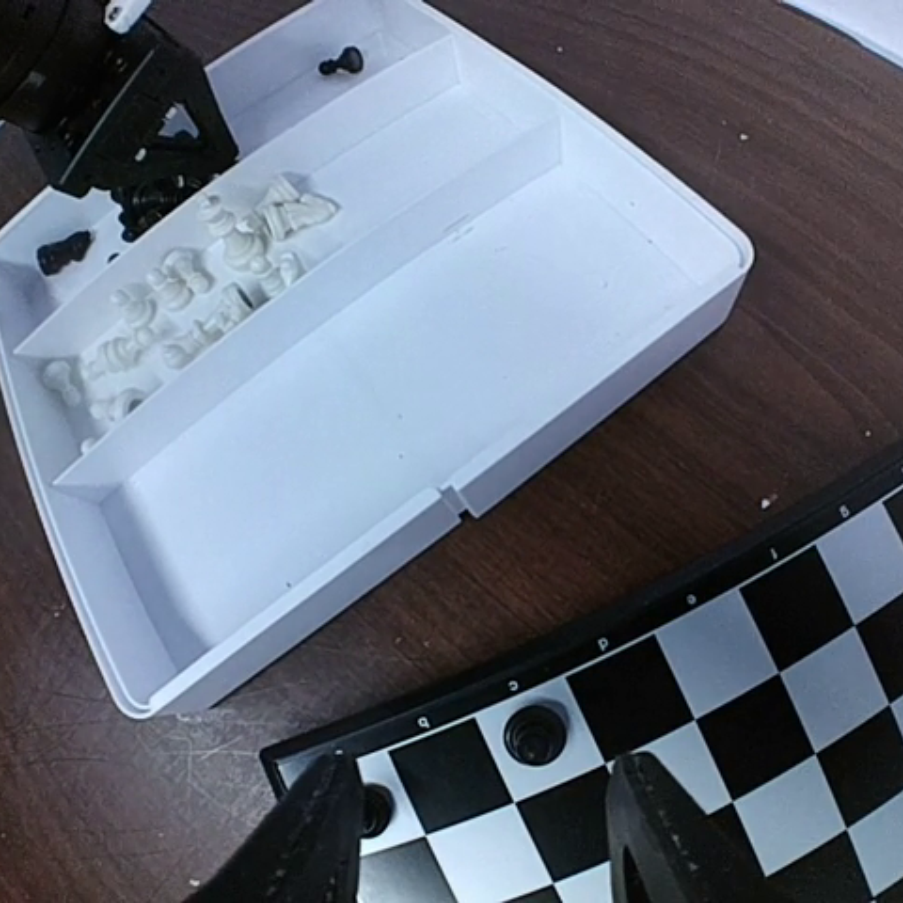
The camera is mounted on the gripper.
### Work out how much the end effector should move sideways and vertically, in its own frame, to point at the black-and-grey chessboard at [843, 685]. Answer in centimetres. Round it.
It's 12 centimetres to the right and 6 centimetres down in the gripper's frame.

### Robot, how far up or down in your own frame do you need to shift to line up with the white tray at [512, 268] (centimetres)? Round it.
Should be 5 centimetres up.

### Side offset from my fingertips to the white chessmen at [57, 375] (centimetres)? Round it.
Best guess: 20 centimetres to the left.

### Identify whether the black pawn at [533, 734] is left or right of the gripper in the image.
The answer is right.

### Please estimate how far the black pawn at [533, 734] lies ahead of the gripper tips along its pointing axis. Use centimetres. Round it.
The black pawn at [533, 734] is 7 centimetres ahead.

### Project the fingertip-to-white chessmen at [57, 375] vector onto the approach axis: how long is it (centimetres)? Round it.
It's 19 centimetres.

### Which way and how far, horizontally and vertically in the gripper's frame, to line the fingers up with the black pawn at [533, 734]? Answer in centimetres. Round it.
In the gripper's own frame, pointing the fingers straight at the black pawn at [533, 734] calls for a shift of 2 centimetres to the right and 7 centimetres down.

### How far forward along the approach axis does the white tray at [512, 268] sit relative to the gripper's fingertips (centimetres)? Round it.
Approximately 20 centimetres.

